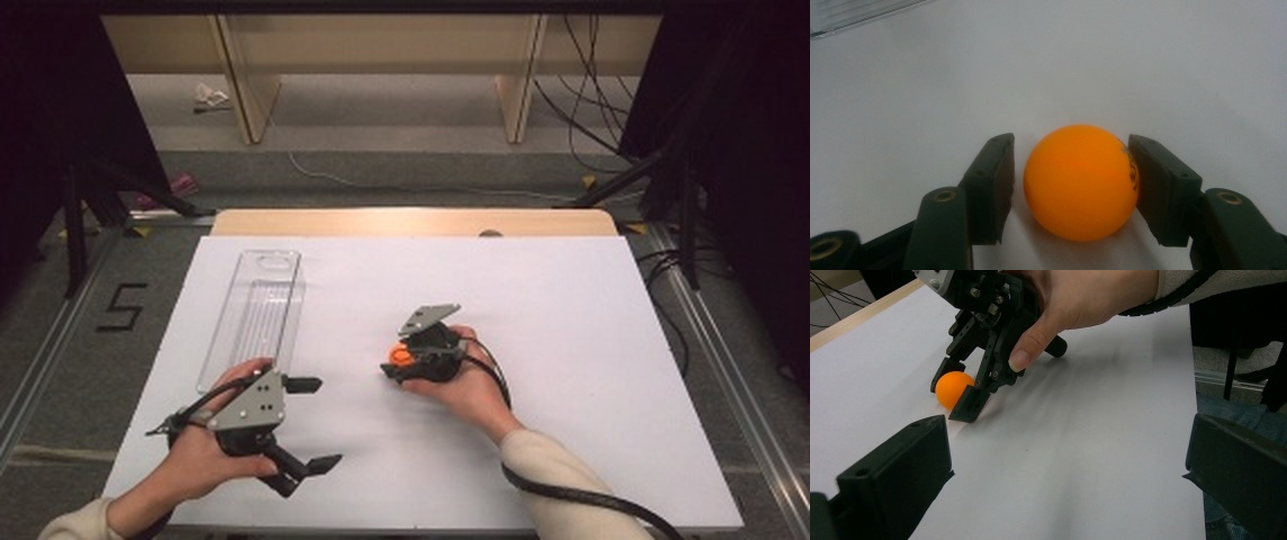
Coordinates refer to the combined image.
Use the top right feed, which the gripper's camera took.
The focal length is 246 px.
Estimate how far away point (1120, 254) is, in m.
0.10
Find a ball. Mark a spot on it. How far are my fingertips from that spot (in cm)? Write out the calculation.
Where the fingertips would meet: pixel (1067, 149), depth ≈ 11.2 cm
Ball: pixel (1080, 180), depth ≈ 7.6 cm
Ahead = object depth − fingertip depth = 7.6 − 11.2 = -3.6 cm
Right of the fingertips ≈ 0.1 cm
Down from the fingertips ≈ 0.8 cm
Total distance = √(ahead² + right² + down²) = √((-3.6)² + 0.1² + 0.8²) = 3.7 cm
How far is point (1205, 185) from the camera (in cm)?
11.1
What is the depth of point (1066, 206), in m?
0.08
